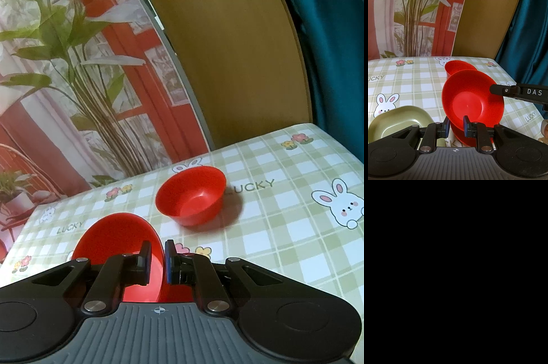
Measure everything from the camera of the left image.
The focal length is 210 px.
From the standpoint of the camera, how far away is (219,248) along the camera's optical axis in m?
0.28

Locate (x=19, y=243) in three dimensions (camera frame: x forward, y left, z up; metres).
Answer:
(0.493, 0.499, -0.187)

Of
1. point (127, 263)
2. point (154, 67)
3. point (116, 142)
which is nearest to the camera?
point (127, 263)

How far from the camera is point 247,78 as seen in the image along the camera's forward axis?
452 mm

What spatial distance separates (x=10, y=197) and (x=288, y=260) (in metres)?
0.88

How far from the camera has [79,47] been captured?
368 mm

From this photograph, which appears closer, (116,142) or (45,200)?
(116,142)

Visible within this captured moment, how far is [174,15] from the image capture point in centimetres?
37.1

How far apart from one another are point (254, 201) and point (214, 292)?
28.8cm

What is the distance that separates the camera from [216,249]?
0.28 meters

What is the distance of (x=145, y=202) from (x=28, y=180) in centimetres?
47.8

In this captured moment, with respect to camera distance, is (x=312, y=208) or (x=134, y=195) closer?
(x=312, y=208)

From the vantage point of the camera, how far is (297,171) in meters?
0.34

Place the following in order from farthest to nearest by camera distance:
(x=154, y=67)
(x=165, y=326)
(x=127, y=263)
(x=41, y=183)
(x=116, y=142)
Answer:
(x=41, y=183) > (x=116, y=142) > (x=154, y=67) > (x=127, y=263) > (x=165, y=326)

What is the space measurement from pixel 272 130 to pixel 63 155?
1.944 ft

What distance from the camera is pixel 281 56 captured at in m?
0.40

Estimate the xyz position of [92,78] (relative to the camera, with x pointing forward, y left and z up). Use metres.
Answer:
(0.419, 0.199, 0.245)

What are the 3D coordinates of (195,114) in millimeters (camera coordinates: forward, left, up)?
(488, -35, 160)

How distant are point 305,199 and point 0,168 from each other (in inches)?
33.25

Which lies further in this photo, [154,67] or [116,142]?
[116,142]

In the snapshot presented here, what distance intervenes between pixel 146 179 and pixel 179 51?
0.33 m

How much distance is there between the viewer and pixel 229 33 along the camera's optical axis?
15.15 inches

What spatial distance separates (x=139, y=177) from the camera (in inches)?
21.23
